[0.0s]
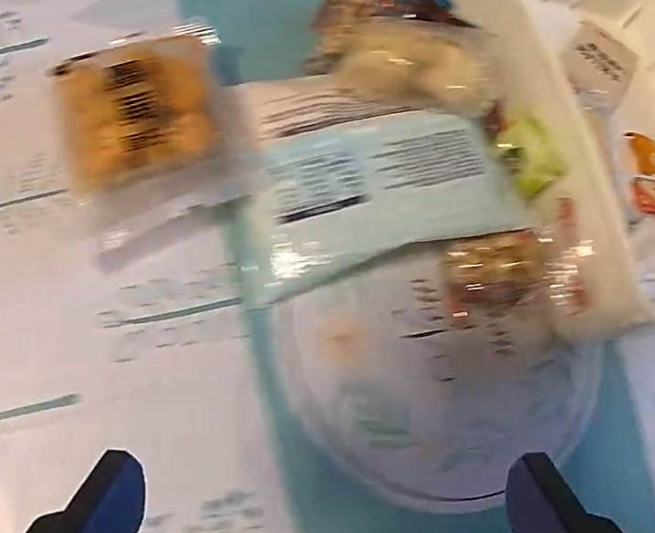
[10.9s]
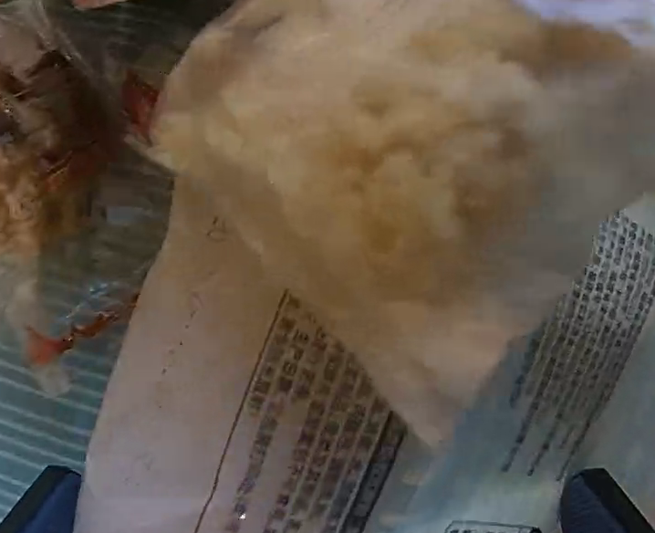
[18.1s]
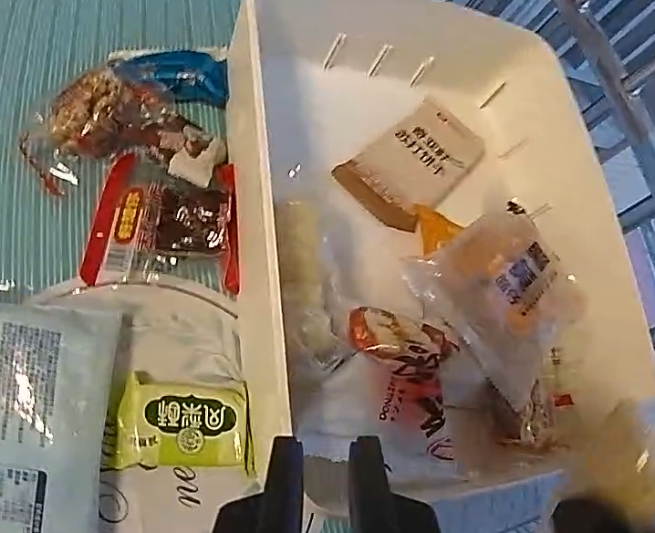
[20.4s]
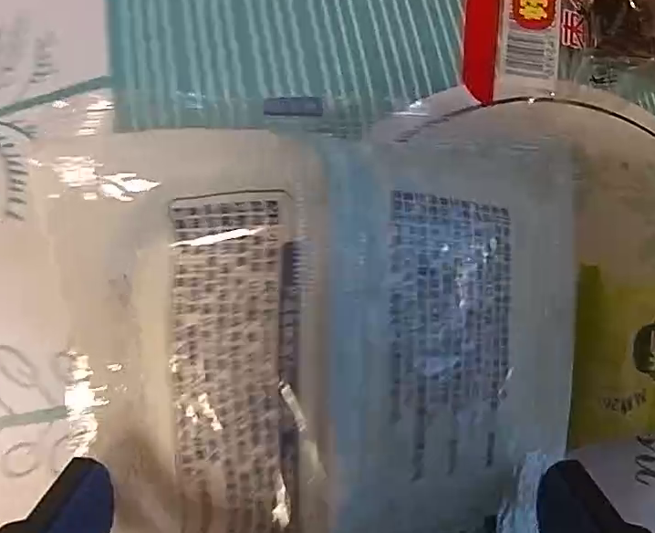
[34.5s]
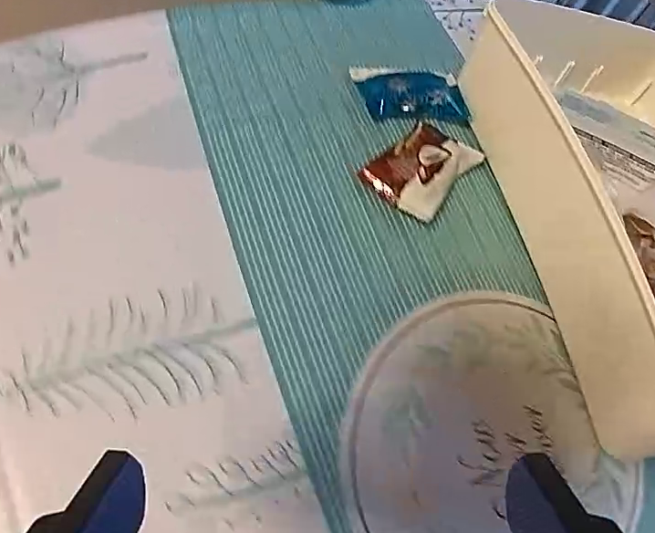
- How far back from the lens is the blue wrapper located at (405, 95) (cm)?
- The blue wrapper located at (405, 95) sits about 37.2 centimeters away.
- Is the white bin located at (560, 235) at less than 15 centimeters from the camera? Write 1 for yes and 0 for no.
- 0
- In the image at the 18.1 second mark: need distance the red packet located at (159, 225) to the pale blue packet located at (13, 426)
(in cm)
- Around 13.3 centimeters, point to point.
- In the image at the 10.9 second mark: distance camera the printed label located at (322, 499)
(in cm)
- About 11.3 centimeters.
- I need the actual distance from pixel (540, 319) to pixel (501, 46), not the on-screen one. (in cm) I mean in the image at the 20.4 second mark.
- I get 8.0 centimeters.
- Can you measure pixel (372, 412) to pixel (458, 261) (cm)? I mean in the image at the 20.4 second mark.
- Roughly 3.2 centimeters.
